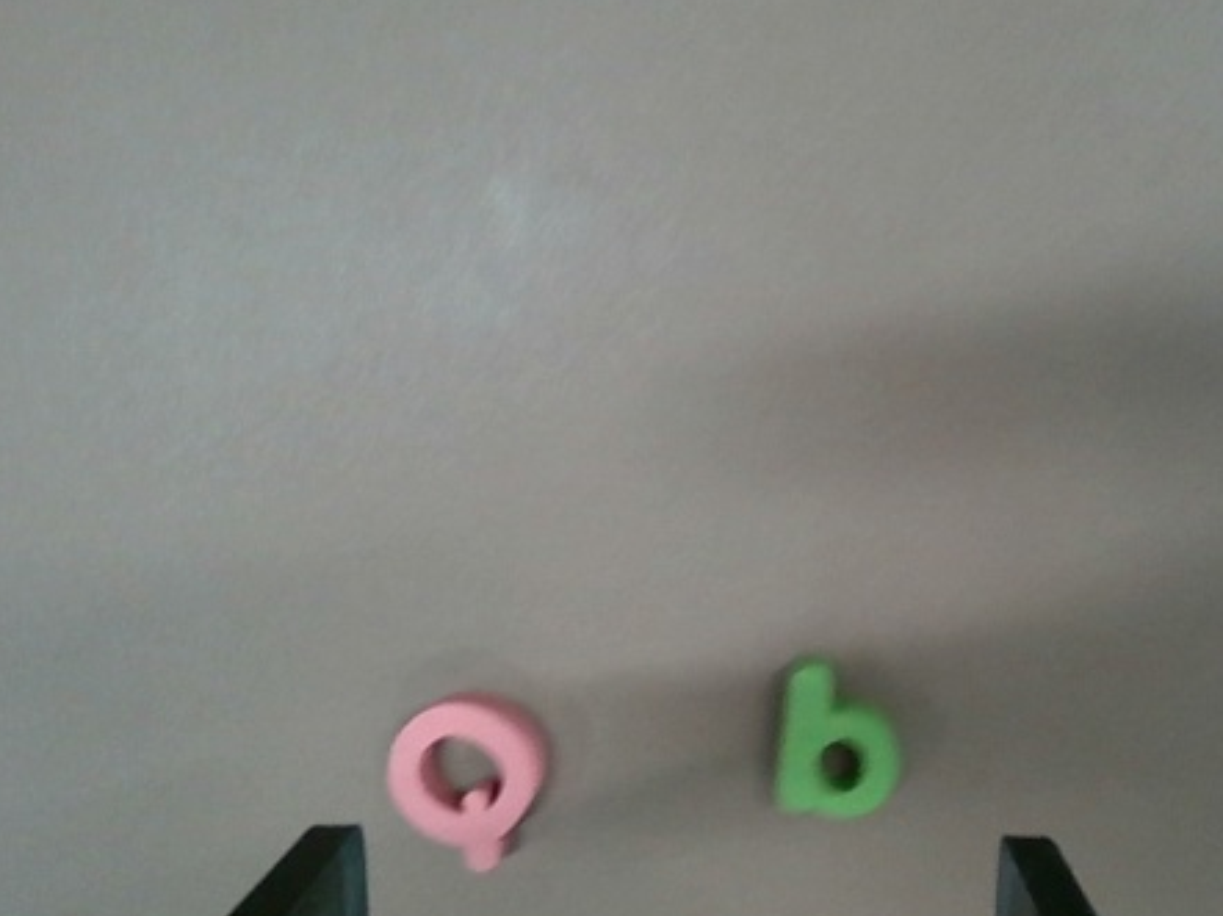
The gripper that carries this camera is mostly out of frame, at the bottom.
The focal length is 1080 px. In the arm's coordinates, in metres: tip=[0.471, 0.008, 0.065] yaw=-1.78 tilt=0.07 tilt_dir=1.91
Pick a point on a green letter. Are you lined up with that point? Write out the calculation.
Green letter: pixel (831, 748)
Where the gripper would land: (724, 721)
Gap right in the picture ≈ 0.024 m
Gap up in the picture ≈ -0.005 m
Picture right, in the arm's axes = (cos(yaw), sin(yaw)) = (cos(-1.78), sin(-1.78)) = (-0.208, -0.978)
Picture up, in the arm's axes = (-sin(yaw), cos(yaw)) = (0.978, -0.208)
Move = gap right × picture right + gap up × picture up = 0.024 × (-0.208, -0.978) + (-0.005) × (0.978, -0.208) = (-0.010, -0.022) m
New position = tip + move = (0.471, 0.008) + (-0.010, -0.022) = (0.461, -0.014) m
Distance to move = √((-0.010)² + (-0.022)²) = 0.024 m
Lined up (within 0.02 m)? 0.024 ≥ 0.02, so no
